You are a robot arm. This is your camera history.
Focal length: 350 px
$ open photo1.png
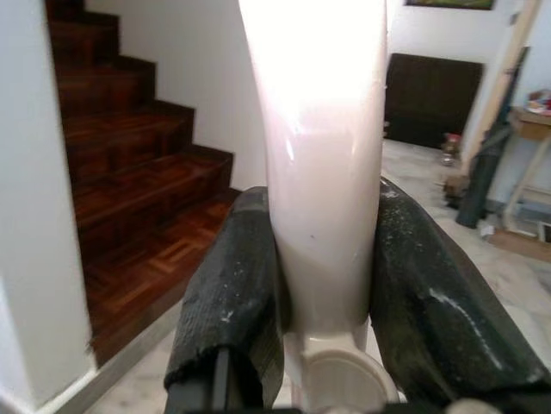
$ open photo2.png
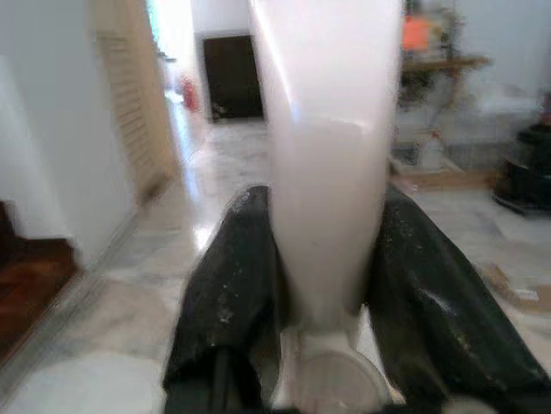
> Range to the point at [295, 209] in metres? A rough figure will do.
0.06
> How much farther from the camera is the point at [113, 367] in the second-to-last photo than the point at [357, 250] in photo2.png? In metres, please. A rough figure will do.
0.81
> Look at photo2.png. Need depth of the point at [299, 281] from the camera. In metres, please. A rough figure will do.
0.07
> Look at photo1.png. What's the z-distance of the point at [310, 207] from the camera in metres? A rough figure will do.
0.06
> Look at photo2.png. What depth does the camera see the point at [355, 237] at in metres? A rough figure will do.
0.06
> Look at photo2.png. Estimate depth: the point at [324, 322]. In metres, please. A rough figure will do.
0.07
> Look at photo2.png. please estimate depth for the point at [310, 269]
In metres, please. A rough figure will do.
0.06
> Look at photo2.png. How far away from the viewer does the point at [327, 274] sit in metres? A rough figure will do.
0.06
